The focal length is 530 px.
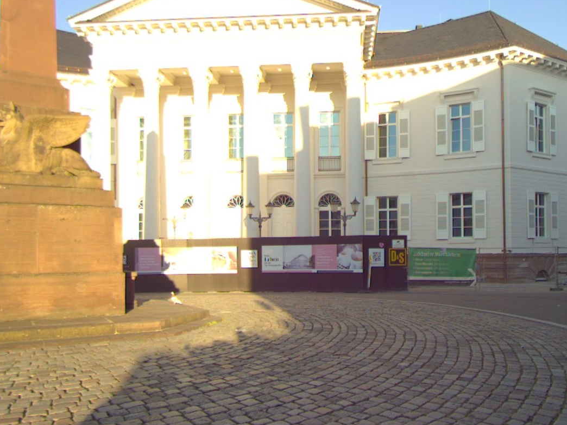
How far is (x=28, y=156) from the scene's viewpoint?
30.1 feet

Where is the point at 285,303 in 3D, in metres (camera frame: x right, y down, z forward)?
(0.07, 2.18, 13.24)

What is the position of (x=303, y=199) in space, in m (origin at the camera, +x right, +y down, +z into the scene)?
(1.15, -0.70, 30.59)

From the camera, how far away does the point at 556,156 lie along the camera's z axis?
1306 inches

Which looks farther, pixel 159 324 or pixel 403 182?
pixel 403 182

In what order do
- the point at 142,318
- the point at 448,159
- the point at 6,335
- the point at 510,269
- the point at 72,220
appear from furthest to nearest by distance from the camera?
the point at 448,159 → the point at 510,269 → the point at 72,220 → the point at 142,318 → the point at 6,335

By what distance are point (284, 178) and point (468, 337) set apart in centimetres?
2652

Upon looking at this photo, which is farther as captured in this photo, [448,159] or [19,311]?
[448,159]

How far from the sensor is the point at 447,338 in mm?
8390

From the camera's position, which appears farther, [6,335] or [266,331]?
[266,331]

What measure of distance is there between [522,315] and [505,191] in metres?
21.0

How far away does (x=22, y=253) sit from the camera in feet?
29.0

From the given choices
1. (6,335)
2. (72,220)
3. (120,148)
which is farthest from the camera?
(120,148)

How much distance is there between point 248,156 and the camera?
3114 cm

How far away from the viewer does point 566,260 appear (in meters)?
28.5

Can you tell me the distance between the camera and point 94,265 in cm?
933

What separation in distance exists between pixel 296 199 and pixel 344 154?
3672 mm

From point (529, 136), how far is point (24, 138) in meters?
29.7

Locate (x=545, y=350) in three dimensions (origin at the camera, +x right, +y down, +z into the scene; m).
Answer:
(3.79, 1.91, 7.50)

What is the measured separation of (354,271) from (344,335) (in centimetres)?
1599

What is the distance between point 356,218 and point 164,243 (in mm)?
10673

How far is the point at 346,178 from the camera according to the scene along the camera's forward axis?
30.5m

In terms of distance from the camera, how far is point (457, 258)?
25.2 meters
